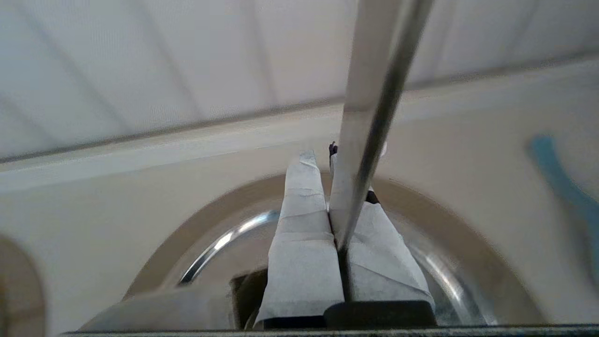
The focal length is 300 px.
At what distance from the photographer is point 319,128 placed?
12.09 inches

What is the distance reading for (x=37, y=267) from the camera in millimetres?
266

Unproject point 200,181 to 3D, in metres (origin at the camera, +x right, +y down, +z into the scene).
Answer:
(-0.101, 0.012, 0.300)

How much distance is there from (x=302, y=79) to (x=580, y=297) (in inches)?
10.79

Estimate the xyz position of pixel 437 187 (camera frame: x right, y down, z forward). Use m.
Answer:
(0.123, 0.017, 0.272)

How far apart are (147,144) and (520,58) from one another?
1.274ft

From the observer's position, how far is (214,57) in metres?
0.257

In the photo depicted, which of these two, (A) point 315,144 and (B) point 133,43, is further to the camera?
(A) point 315,144

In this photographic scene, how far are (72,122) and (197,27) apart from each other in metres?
0.168

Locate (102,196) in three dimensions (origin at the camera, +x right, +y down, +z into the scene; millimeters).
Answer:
(-202, 28, 303)

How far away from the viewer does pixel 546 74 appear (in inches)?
11.87

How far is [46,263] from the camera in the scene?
267 millimetres

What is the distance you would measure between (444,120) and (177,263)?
0.289 m

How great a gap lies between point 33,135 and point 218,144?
185 mm

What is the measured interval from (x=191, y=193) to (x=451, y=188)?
24.4 cm

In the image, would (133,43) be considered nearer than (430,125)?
Yes

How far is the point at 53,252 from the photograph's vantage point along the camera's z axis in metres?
0.273

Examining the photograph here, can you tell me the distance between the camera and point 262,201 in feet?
0.896

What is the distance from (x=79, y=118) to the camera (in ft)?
0.954

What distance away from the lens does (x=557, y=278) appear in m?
0.219
